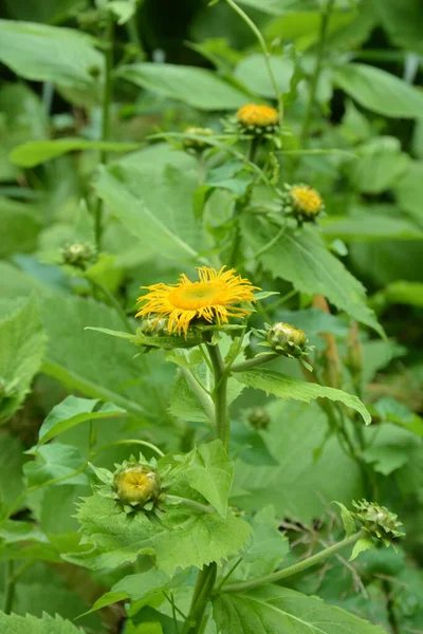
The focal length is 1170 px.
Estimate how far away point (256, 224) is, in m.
0.93
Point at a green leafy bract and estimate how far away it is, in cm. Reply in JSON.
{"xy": [297, 389], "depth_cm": 65.9}
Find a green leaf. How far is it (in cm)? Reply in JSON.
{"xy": [158, 537], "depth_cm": 67.1}
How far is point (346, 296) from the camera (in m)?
0.90
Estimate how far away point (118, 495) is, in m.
0.63
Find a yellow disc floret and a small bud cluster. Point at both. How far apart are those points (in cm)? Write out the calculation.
Yellow disc floret: pixel (198, 299), depth ≈ 63.9 cm
Small bud cluster: pixel (378, 521), depth ≈ 68.2 cm
Offset across the image ≈ 16.5 cm
Depth offset = 68.2 - 63.9 = 4.3 cm
Distance = √(offset across the image² + depth offset²) = √(16.5² + 4.3²) = 17.1 cm
